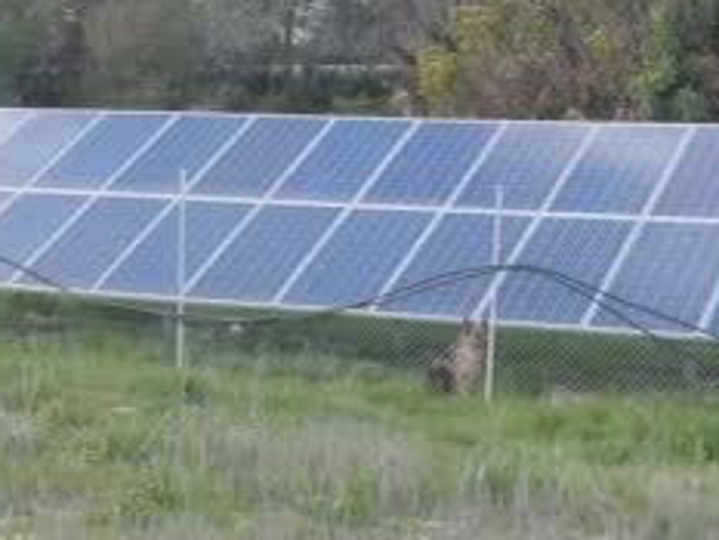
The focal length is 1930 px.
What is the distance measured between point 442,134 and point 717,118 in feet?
26.9

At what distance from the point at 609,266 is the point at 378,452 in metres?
4.36

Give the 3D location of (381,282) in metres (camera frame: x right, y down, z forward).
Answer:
(0.15, 0.09, 13.80)

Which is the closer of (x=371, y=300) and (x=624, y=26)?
(x=371, y=300)

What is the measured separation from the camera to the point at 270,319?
46.9 feet

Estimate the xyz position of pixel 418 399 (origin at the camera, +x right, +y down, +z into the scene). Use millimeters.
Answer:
(380, 846, 12669)

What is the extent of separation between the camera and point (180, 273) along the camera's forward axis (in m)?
14.3

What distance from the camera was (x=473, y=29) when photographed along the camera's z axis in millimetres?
26138

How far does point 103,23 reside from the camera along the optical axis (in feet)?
153

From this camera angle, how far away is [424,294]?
44.4ft

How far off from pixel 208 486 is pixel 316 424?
2.06 meters

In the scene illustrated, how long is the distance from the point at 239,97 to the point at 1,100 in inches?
232

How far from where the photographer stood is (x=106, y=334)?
14.7 m

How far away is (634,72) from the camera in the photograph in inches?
946

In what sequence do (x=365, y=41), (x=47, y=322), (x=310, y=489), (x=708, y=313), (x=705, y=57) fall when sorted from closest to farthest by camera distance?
(x=310, y=489) < (x=708, y=313) < (x=47, y=322) < (x=705, y=57) < (x=365, y=41)

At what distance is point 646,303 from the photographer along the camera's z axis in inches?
513

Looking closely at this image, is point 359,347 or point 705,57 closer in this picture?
point 359,347

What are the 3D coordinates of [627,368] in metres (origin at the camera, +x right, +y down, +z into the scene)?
(1.87, 0.69, 13.71)

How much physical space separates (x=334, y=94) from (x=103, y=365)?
112 ft

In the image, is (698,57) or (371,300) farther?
(698,57)

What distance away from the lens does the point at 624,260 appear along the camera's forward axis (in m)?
13.5

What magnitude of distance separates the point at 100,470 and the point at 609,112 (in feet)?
53.1

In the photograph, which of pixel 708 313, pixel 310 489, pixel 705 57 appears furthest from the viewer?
pixel 705 57
